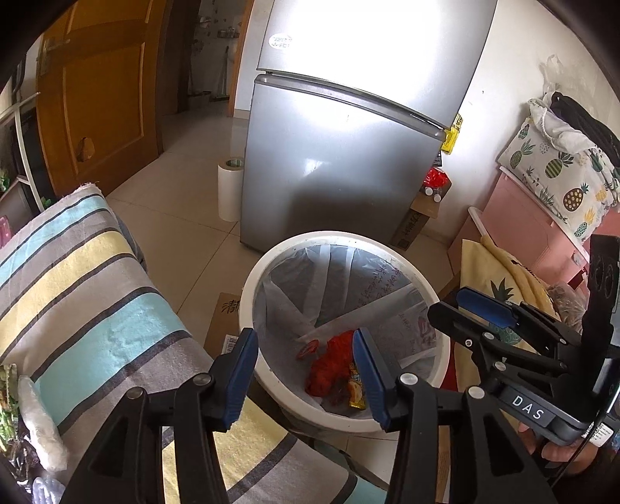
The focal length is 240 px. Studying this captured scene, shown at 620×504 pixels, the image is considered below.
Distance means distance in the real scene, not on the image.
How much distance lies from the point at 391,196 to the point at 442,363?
46.8 cm

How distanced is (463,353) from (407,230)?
0.678 metres

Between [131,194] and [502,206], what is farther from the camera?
[131,194]

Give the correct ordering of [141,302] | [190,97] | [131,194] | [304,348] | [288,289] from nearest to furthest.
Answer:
[141,302] < [288,289] < [304,348] < [131,194] < [190,97]

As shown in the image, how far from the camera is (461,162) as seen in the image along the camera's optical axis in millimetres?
860

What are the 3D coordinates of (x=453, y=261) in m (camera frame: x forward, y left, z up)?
(1.099, -0.774, 0.055)

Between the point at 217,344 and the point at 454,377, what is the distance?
0.552 metres

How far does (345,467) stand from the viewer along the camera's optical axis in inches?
8.04

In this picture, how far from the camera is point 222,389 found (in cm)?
7.0

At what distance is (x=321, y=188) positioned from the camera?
60.5 centimetres

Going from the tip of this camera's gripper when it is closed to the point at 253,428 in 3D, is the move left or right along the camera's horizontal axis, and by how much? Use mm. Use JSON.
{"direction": "left", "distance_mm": 32}

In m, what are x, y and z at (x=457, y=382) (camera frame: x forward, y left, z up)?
(0.425, -0.346, -0.256)

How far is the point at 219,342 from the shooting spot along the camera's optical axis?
0.429 metres

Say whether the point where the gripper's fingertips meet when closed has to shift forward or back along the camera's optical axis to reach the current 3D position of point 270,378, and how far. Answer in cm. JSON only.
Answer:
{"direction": "forward", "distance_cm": 4.8}

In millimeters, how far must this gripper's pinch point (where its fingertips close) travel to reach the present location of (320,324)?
298

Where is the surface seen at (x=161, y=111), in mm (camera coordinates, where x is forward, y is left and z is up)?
(1816, 1617, 1769)

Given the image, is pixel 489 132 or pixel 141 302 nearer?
pixel 141 302

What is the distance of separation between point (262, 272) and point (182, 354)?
0.423 ft

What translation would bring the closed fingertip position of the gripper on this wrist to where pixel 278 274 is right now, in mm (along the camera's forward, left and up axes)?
(155, 35, 31)

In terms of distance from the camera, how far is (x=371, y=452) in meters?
0.493

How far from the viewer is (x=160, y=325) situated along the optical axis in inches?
5.67

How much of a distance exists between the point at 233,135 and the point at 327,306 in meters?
1.794

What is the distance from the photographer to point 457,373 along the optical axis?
444 mm

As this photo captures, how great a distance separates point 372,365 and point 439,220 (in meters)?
1.285

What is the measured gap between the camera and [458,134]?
741 mm

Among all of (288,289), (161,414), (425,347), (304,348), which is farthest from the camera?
(304,348)

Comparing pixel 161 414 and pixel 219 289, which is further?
pixel 219 289
